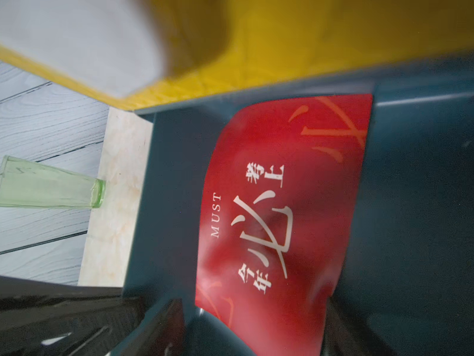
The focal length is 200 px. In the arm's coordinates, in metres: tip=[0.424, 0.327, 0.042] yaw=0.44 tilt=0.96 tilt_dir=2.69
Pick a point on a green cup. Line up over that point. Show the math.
Green cup: at (31, 184)
Going straight down, the gripper lands at: (259, 298)
Error right in the image ~ -0.425 m
Error up in the image ~ 0.103 m
Image right, in the arm's axes = (cos(yaw), sin(yaw)) = (cos(0.44), sin(0.44)) = (0.905, 0.426)
Image up, in the arm's axes = (-sin(yaw), cos(yaw)) = (-0.426, 0.905)
Move = error right * image right + error up * image up = -0.425 * (0.905, 0.426) + 0.103 * (-0.426, 0.905) = (-0.429, -0.088) m
Goal = tip + move = (0.424, 0.327) + (-0.429, -0.088) = (-0.005, 0.239) m
Length of the move = sqrt((-0.429)**2 + (-0.088)**2) = 0.438 m
Already lined up (within 0.02 m)? 0.438 >= 0.02, so no
